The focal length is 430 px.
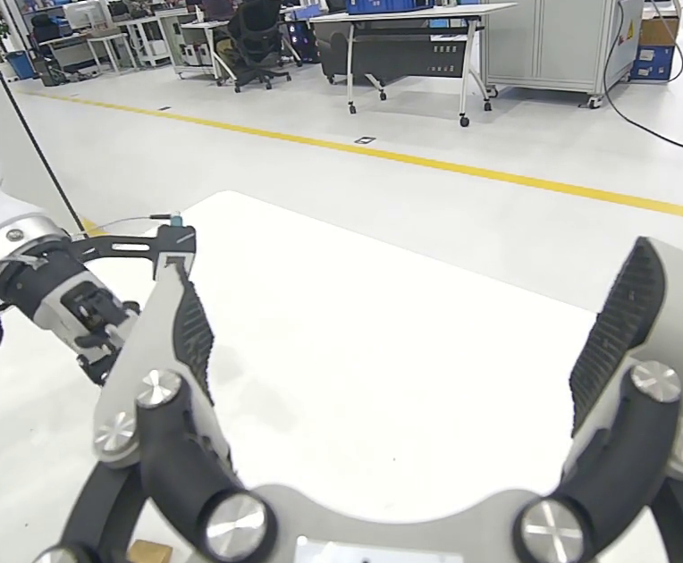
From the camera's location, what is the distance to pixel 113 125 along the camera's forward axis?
452.7cm

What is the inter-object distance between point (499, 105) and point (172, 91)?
4411 mm

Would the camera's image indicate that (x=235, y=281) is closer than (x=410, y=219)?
Yes

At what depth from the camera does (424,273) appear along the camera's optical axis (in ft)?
1.87

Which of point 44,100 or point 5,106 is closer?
point 5,106

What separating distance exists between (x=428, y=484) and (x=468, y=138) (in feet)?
9.13

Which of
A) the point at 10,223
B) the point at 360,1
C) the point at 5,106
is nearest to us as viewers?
the point at 10,223

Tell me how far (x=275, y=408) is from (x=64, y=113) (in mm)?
6077

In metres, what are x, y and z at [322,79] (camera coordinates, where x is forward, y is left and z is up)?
(4.767, 0.209, 2.355)

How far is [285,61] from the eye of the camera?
5852mm

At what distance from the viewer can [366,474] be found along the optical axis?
383 millimetres

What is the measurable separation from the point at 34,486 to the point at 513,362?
0.50 metres

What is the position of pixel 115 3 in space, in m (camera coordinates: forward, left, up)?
(5.668, 3.191, 3.904)

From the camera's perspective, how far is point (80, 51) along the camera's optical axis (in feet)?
19.42

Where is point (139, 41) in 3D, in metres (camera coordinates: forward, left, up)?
(6.121, 3.017, 3.582)

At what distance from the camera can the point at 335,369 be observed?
478 millimetres

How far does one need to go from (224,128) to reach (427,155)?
212.2 cm

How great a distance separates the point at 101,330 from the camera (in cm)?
34.7

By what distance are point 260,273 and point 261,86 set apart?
499.6cm

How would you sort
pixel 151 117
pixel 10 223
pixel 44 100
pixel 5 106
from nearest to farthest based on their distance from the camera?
pixel 10 223
pixel 5 106
pixel 151 117
pixel 44 100

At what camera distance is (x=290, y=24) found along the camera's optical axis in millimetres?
5576

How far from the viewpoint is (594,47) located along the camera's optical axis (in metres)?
2.64

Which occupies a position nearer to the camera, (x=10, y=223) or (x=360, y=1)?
(x=10, y=223)
